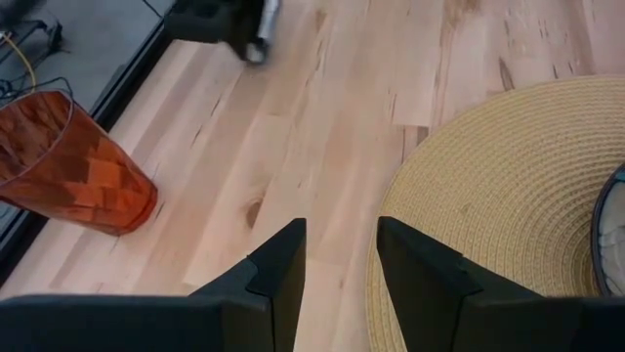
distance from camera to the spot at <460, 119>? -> ~28.2cm
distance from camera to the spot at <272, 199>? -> ~28.3cm
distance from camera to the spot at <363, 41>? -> ~36.4cm
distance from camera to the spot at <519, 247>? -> ~21.9cm
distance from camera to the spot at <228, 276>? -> ~6.6cm
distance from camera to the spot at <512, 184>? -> ~24.3cm
